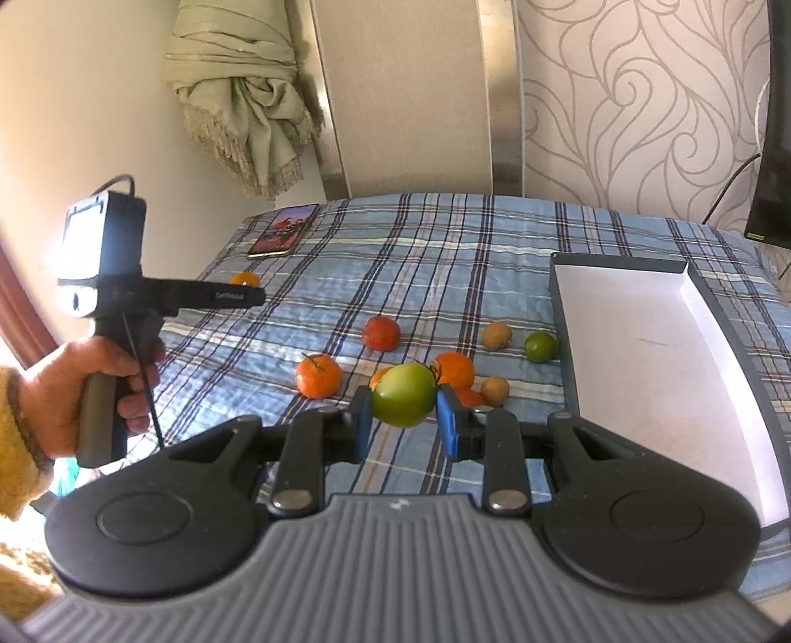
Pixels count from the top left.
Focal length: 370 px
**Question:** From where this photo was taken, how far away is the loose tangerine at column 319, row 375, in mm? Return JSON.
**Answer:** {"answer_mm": 291}

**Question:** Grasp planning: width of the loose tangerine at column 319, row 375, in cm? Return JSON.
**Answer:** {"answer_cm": 4.1}

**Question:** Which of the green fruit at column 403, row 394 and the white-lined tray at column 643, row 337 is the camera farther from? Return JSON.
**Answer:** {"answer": "white-lined tray"}

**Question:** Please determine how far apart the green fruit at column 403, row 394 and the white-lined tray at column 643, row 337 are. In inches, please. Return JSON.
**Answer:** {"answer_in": 11.2}

